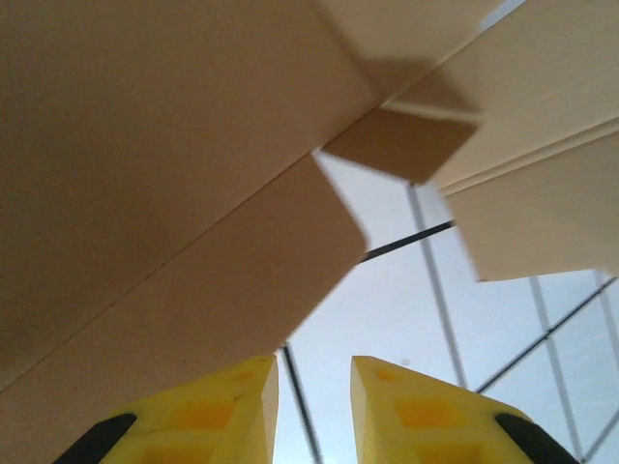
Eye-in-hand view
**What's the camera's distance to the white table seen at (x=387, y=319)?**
0.195 metres

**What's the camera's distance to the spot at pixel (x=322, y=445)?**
0.167 metres

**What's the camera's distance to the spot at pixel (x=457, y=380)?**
0.218 metres

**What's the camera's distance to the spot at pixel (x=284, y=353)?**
0.163 metres

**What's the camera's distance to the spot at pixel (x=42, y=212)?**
0.120 metres

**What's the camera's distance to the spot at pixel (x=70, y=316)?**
0.121 metres

